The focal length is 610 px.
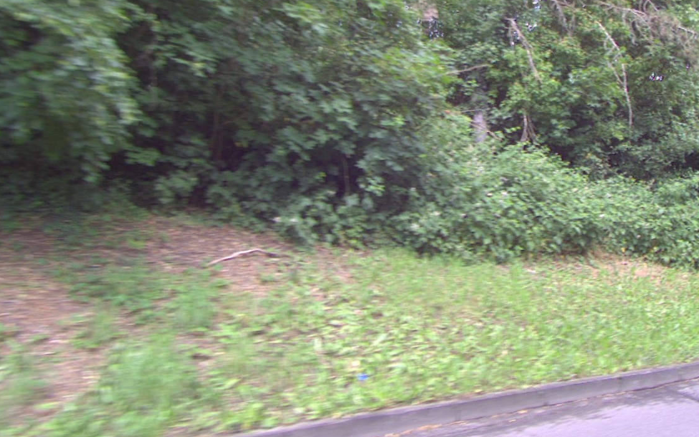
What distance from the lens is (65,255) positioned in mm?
6222

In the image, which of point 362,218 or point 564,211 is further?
point 564,211

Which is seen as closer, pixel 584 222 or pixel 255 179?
pixel 255 179

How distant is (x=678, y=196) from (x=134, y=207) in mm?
10069

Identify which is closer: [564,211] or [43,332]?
[43,332]

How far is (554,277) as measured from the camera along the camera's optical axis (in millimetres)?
8403

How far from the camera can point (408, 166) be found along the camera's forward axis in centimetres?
830

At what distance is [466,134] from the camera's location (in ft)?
38.2

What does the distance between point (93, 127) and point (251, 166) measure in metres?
2.40

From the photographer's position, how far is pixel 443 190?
876cm

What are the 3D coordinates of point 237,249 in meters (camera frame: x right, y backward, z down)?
(-1.27, -7.17, 0.34)

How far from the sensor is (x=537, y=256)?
924cm

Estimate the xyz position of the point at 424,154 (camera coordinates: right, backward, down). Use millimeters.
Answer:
(1155, -9315, -929)

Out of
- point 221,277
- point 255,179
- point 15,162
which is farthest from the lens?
point 255,179

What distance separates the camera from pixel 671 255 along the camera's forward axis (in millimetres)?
10964

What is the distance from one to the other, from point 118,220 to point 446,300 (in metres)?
3.86

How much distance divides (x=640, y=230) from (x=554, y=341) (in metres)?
5.33

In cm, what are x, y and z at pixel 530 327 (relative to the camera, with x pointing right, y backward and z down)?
(202, -665, 116)

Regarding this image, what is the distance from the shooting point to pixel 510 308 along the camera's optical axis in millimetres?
7084

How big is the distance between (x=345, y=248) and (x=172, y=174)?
228 centimetres

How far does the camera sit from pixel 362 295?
258 inches

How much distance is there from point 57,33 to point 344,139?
3967mm

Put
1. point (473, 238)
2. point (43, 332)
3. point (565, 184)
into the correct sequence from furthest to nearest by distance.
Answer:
1. point (565, 184)
2. point (473, 238)
3. point (43, 332)
